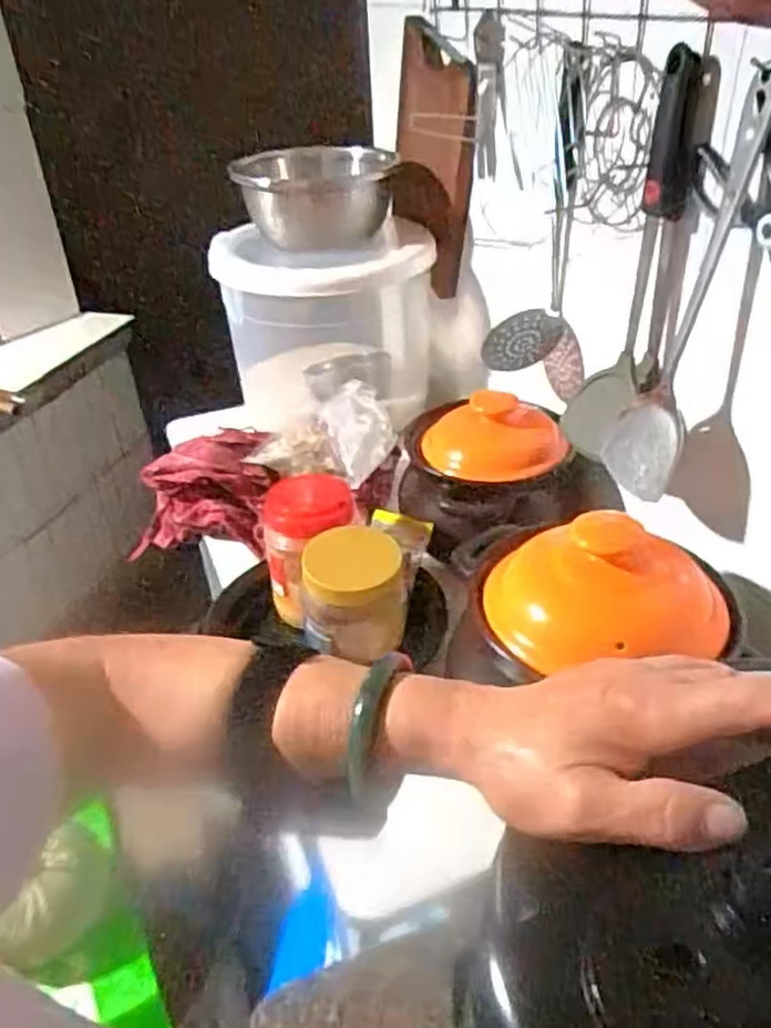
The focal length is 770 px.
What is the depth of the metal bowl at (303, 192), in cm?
112.3
